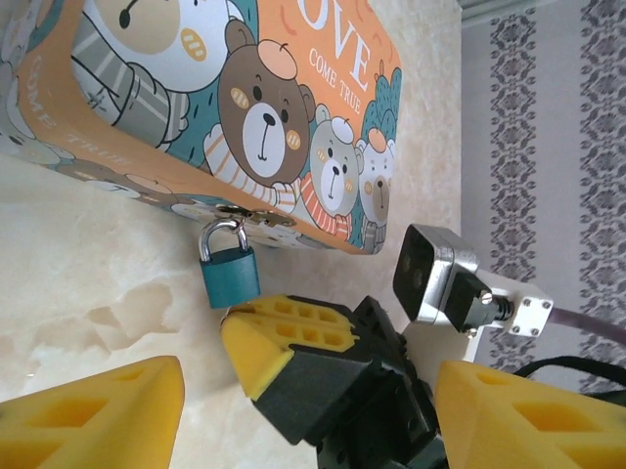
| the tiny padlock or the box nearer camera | box |
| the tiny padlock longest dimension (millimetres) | 39 |
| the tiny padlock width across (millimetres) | 23 |
